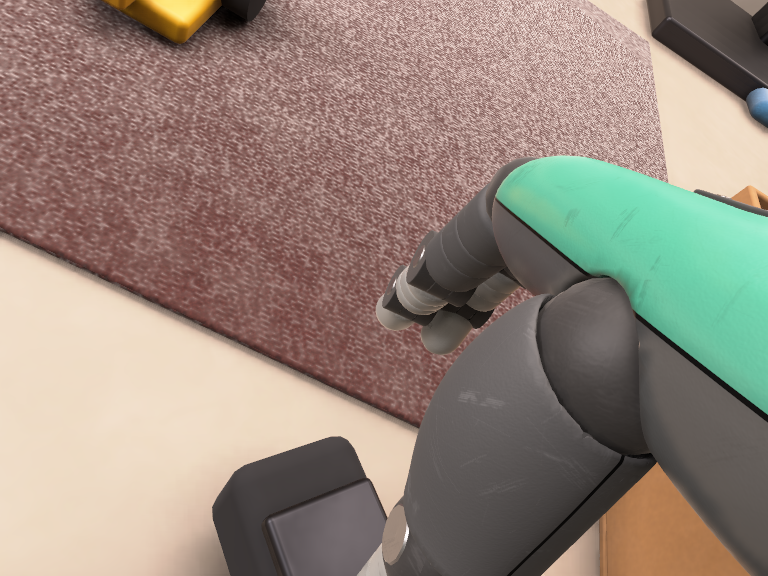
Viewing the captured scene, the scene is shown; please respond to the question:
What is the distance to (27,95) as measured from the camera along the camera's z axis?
0.438m

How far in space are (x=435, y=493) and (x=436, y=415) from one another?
0.047ft

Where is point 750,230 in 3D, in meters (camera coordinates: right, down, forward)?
(0.053, -0.008, 0.085)

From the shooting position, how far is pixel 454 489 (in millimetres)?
105

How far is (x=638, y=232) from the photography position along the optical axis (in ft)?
0.317

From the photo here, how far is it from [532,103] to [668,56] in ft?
1.895

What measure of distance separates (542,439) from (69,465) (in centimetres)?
32.2

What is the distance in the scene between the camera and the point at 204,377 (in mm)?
393

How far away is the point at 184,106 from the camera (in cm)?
50.4

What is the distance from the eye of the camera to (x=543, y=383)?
0.094 metres

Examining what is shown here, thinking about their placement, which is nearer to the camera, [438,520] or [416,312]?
[438,520]

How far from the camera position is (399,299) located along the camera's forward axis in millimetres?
230

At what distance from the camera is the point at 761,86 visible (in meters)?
1.206

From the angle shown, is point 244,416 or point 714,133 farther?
point 714,133

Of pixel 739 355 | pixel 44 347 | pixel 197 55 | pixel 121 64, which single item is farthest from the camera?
pixel 197 55

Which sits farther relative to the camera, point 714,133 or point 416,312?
point 714,133

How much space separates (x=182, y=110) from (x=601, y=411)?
0.491 m

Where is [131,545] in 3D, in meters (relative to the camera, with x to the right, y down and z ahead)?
(-0.141, 0.143, 0.323)

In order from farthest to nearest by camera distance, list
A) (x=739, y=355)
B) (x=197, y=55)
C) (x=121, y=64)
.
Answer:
(x=197, y=55) > (x=121, y=64) > (x=739, y=355)

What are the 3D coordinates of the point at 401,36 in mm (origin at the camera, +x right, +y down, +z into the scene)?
(22, -316, 730)

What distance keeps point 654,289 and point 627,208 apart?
0.022m

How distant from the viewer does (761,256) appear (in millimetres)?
79

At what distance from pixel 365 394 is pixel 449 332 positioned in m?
0.193
